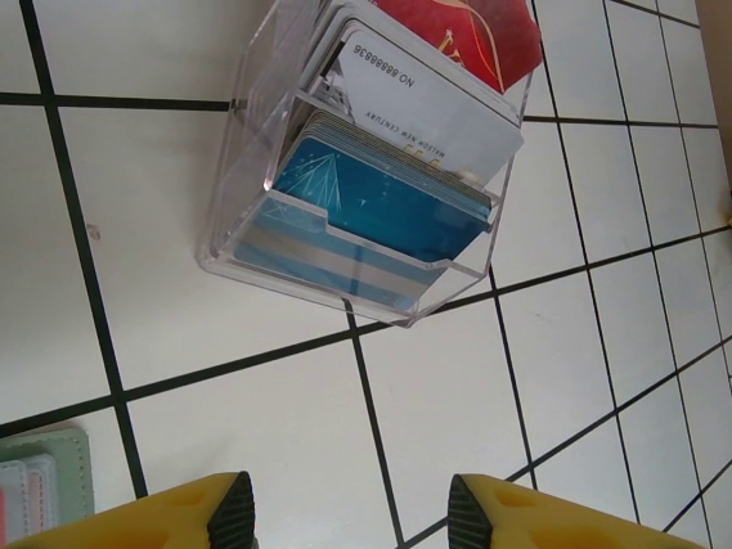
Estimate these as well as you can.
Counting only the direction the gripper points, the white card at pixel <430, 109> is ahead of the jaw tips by 12.7 centimetres.
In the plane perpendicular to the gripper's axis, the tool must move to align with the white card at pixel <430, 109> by 2.9 centimetres right and 5.6 centimetres up.
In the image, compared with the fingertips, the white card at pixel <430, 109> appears higher.
